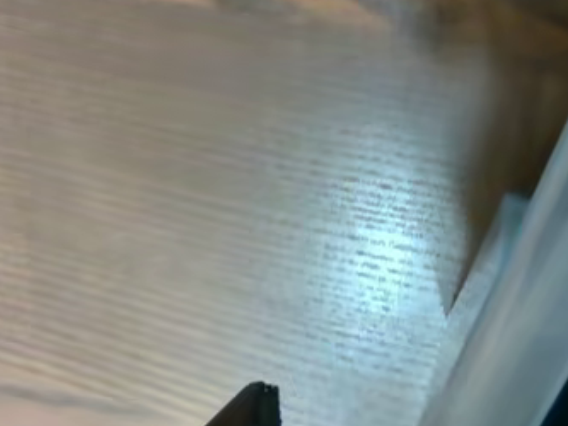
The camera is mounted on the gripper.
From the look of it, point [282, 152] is 200 millimetres from the camera.
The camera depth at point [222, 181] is 211 millimetres.
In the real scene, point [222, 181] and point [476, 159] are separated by 93 millimetres, point to point.
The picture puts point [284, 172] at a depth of 203 millimetres.
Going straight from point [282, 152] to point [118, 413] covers 157 millimetres.
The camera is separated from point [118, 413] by 273 millimetres.
